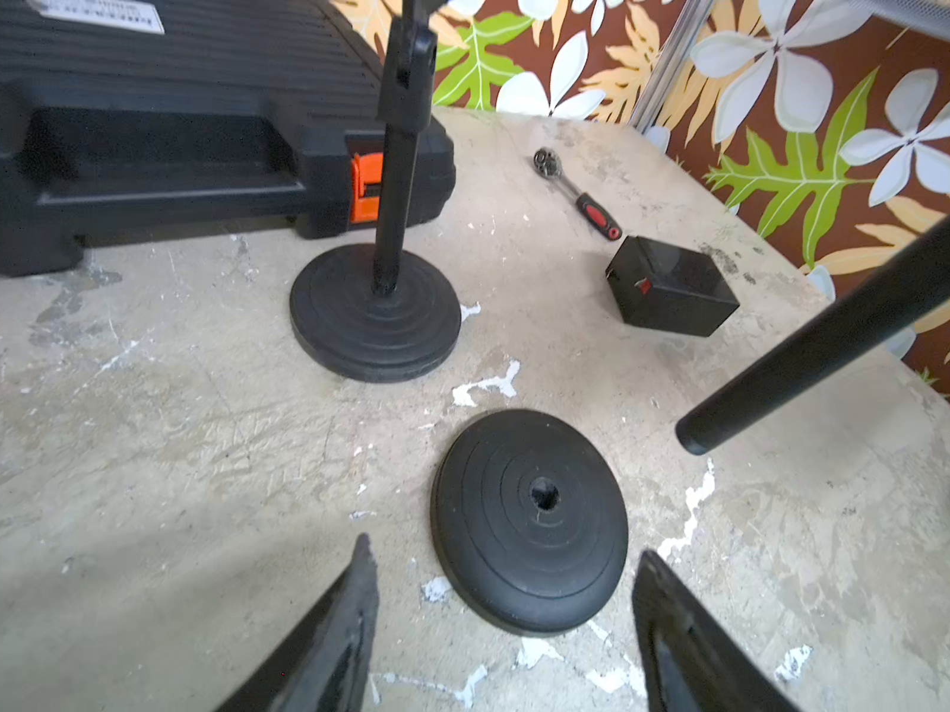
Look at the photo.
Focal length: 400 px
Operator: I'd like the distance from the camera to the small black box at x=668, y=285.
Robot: The distance from the camera to the small black box at x=668, y=285 comes out to 13.4 in.
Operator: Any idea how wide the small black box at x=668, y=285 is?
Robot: A grasp on the small black box at x=668, y=285 requires a jaw opening of about 3.1 in.
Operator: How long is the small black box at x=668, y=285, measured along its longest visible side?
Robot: The object referred to as the small black box at x=668, y=285 is roughly 4.8 in long.
